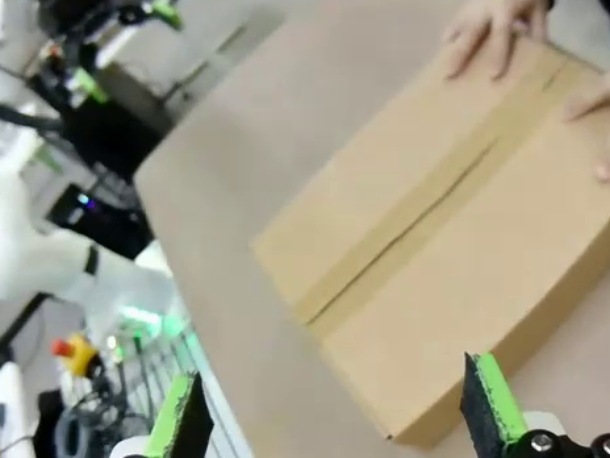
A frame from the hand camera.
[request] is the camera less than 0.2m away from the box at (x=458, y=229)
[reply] Nope
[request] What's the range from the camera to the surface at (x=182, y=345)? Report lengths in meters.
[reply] The camera is 0.796m from the surface at (x=182, y=345).
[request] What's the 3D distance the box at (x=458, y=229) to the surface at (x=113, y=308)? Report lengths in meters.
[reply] Roughly 0.625m in a straight line.
